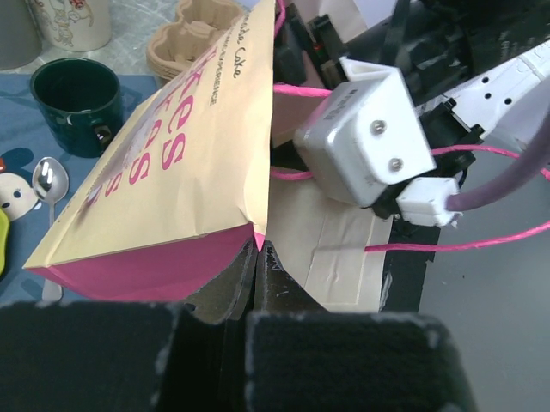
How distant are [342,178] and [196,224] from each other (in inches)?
2.39

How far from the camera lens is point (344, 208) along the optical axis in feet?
0.857

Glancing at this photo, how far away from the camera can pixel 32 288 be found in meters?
0.333

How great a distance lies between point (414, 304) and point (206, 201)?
1.300ft

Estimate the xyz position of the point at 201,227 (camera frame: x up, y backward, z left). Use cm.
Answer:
(-0.7, -12.7, 2.7)

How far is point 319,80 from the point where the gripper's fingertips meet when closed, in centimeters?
10.6

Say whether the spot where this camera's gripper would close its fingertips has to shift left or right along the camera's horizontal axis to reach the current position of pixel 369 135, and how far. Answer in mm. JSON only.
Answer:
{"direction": "right", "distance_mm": 43}

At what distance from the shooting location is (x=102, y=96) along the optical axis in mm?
425

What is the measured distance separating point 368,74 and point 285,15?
0.261 ft

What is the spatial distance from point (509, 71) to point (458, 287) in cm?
28.4

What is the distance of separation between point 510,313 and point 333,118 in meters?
0.501

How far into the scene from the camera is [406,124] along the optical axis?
0.137 meters

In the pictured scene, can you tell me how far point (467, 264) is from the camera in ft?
1.632

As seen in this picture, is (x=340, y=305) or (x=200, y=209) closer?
(x=200, y=209)

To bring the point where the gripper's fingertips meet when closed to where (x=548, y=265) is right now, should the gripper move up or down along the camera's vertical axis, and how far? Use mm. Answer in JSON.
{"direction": "down", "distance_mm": 76}

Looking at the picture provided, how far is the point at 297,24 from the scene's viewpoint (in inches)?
7.44

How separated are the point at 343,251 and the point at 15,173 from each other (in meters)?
0.383

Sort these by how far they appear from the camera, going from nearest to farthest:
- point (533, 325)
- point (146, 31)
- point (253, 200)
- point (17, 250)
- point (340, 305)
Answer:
point (253, 200) < point (340, 305) < point (17, 250) < point (533, 325) < point (146, 31)

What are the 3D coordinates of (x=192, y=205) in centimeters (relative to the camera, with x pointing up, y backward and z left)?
(0.1, -13.4, 3.2)

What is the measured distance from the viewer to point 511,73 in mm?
372

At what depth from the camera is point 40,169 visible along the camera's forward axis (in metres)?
0.379

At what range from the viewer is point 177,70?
460 mm

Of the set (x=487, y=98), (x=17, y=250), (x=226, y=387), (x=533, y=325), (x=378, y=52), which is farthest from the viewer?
(x=533, y=325)

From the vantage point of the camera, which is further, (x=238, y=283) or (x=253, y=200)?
(x=253, y=200)

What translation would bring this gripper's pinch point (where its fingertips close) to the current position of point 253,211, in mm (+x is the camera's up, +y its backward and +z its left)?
(16, 27, 1)

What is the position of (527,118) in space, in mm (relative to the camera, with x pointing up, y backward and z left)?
(182, -670, -510)

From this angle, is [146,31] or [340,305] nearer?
[340,305]
